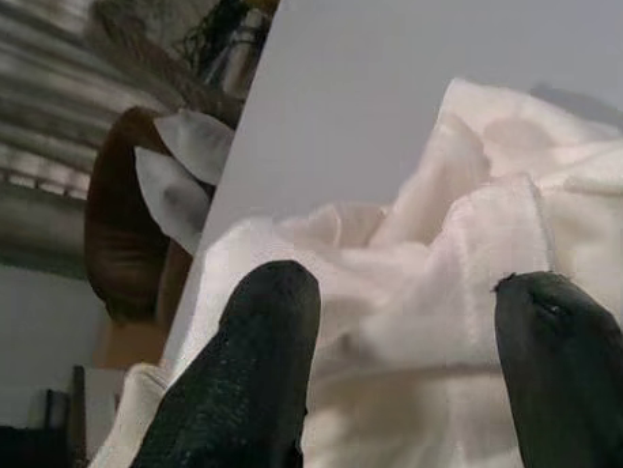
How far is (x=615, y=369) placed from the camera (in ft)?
0.209

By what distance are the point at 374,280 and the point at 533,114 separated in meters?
0.110

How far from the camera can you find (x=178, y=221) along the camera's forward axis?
4.036 ft

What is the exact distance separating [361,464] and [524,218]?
0.204 ft

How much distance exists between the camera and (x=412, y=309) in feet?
0.346

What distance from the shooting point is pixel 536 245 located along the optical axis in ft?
0.328

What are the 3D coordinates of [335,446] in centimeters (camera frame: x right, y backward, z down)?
(0.5, -11.7, 4.6)

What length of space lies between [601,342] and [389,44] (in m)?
0.317

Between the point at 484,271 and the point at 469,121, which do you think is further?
the point at 469,121

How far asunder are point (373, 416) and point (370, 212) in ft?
0.238

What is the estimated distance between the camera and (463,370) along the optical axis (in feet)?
0.345

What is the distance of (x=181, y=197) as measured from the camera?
1.234 m

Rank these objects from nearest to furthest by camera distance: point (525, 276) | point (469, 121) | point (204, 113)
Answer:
point (525, 276)
point (469, 121)
point (204, 113)

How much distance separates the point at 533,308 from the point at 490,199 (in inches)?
1.33

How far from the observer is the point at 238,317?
0.080m

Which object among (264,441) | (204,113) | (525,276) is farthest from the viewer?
(204,113)

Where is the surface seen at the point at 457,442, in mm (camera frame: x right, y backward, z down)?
(30, -109, 43)

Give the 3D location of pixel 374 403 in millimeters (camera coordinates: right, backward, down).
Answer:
(13, -114, 36)

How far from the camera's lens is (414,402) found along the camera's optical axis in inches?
4.43

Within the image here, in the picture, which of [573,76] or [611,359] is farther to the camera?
[573,76]

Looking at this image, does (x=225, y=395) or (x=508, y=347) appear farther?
(x=508, y=347)

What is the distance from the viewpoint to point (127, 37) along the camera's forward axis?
1171 mm

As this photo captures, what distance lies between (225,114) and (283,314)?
119.7 cm
